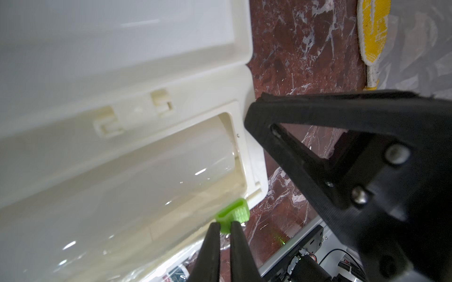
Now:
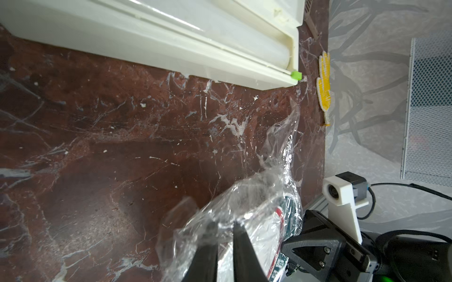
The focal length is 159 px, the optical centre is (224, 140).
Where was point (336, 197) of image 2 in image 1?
moved
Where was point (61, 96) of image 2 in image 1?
out of view
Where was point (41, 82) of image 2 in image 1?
out of view
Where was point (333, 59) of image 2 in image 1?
out of view
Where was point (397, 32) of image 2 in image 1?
out of view
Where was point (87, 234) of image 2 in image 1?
out of view
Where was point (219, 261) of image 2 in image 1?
moved
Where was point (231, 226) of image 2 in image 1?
moved
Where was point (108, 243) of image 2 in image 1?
out of view
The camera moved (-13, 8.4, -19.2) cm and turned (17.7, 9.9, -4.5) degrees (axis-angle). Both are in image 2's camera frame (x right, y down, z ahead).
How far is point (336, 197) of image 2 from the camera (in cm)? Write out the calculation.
Same point in image 1: it moved, so can't triangulate
Estimated depth ~ 22.7 cm
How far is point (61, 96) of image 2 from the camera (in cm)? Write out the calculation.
Same point in image 1: out of view, so can't triangulate
Estimated depth ~ 15.2 cm
